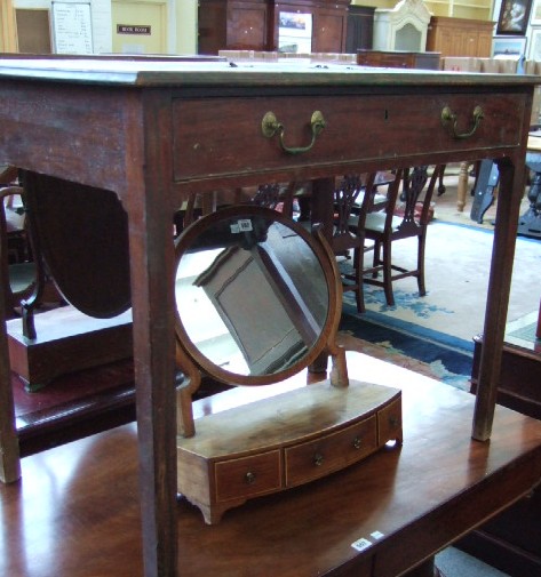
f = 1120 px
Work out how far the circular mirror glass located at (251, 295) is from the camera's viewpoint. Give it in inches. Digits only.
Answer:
87.9
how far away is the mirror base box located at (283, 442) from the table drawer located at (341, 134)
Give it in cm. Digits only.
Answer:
55.3
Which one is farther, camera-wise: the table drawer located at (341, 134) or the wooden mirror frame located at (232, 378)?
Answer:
wooden mirror frame
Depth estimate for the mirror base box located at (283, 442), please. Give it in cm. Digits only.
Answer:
195.4
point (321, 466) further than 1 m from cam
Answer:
yes
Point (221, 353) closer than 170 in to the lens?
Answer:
yes
